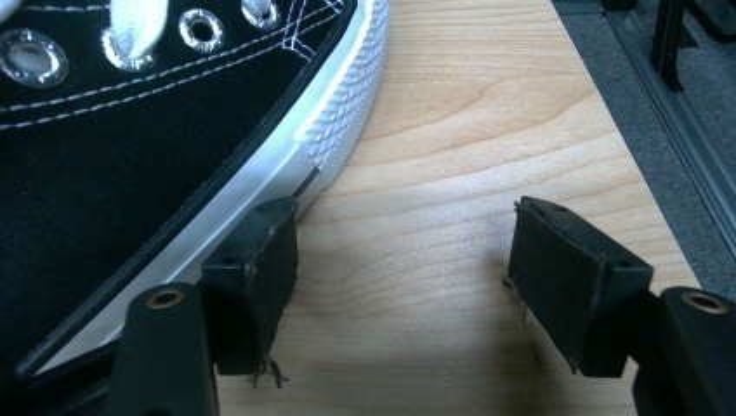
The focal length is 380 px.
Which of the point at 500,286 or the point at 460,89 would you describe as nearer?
the point at 500,286

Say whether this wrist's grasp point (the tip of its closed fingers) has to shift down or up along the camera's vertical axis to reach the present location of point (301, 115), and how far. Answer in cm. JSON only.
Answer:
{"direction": "up", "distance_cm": 3.0}

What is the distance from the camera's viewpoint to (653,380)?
2.37 inches

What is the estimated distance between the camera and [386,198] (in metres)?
0.119

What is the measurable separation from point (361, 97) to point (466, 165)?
0.040m

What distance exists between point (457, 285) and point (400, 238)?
0.021 meters

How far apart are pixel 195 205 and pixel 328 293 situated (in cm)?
4.2

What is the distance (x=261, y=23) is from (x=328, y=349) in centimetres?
8.5

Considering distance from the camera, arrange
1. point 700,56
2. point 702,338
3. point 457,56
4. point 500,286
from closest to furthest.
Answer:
point 702,338, point 500,286, point 457,56, point 700,56

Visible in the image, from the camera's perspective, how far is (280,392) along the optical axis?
0.302ft

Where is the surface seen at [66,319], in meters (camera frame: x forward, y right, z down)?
(0.069, -0.055, 0.021)

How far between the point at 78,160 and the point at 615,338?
4.07 inches

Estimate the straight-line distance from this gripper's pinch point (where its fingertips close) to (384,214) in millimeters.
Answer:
7

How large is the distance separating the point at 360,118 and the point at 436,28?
0.069 meters

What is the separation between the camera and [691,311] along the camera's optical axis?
57 mm

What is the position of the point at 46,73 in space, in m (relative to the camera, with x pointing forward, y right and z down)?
(0.068, -0.059, -0.024)

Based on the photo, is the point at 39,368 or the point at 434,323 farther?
the point at 434,323

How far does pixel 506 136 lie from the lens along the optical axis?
0.131 metres

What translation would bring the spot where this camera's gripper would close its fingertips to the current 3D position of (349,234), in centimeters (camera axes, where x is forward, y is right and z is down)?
(0.0, -1.4, 0.2)

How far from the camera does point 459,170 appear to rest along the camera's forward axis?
123mm

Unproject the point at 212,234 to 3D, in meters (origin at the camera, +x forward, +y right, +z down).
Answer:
(0.087, -0.036, 0.006)

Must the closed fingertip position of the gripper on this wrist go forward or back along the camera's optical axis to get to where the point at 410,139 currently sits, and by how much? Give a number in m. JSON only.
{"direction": "forward", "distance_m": 0.018}

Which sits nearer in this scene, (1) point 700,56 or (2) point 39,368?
(2) point 39,368

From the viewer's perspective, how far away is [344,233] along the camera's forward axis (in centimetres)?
11.3

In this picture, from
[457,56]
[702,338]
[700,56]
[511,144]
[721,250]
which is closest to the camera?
[702,338]

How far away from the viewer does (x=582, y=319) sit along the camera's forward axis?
0.067 meters

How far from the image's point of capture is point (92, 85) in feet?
0.240
